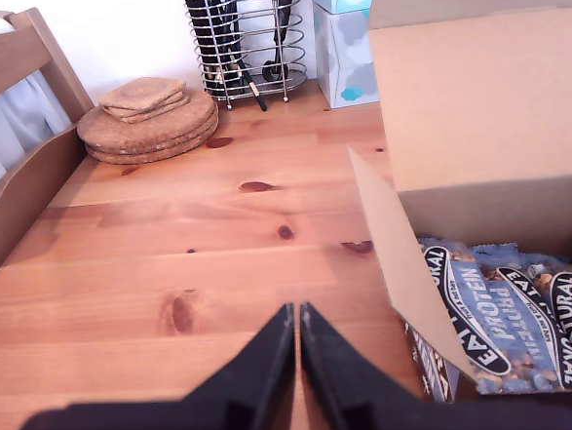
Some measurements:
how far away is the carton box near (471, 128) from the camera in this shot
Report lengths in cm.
28.7 cm from the camera.
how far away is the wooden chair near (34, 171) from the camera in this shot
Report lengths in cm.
49.5 cm from the camera.
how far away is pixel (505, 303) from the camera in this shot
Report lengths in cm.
24.6 cm from the camera.
